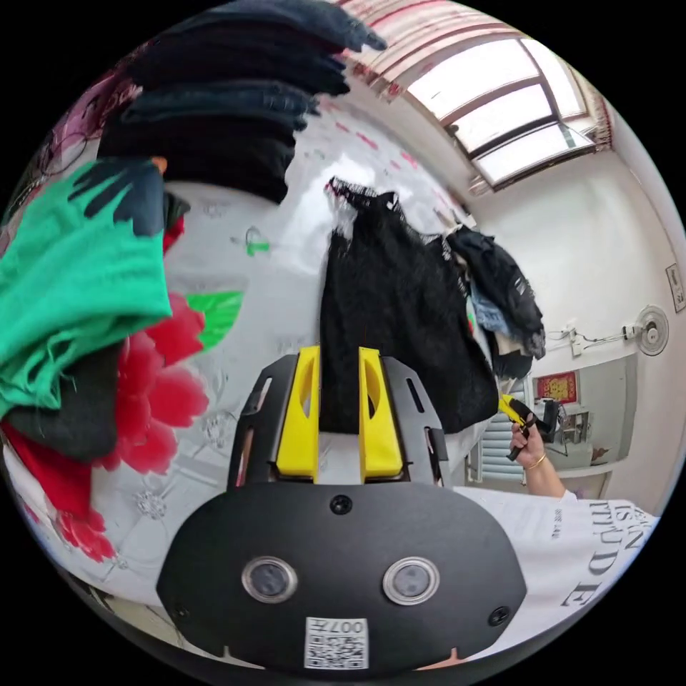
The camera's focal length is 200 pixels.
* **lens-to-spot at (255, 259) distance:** 21.0 centimetres
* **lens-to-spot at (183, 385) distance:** 14.1 centimetres
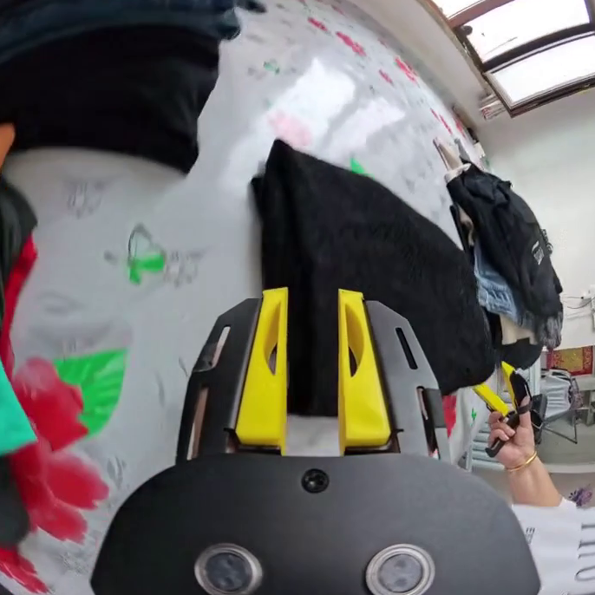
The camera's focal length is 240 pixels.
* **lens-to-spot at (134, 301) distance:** 16.6 centimetres
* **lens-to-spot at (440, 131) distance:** 75.0 centimetres
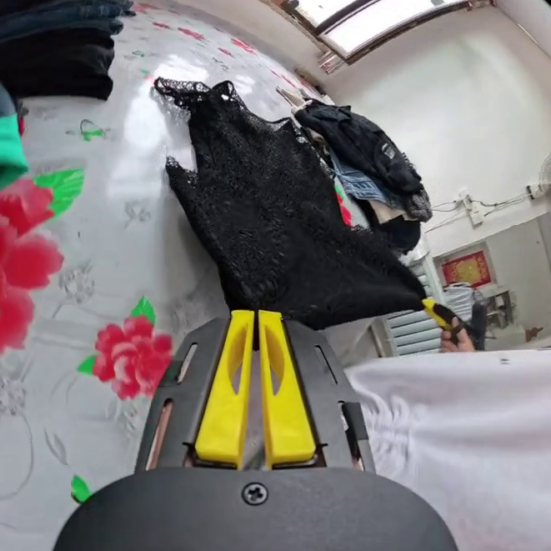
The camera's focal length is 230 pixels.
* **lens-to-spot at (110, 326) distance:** 16.4 centimetres
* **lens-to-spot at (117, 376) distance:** 15.0 centimetres
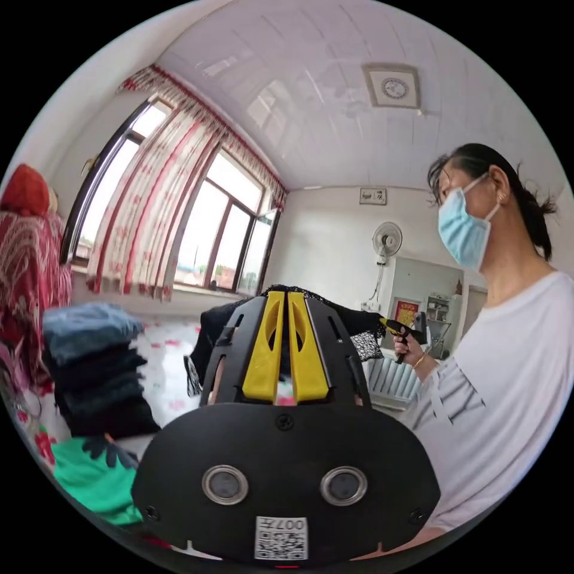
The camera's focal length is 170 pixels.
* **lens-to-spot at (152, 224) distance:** 121.4 centimetres
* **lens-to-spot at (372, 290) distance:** 218.2 centimetres
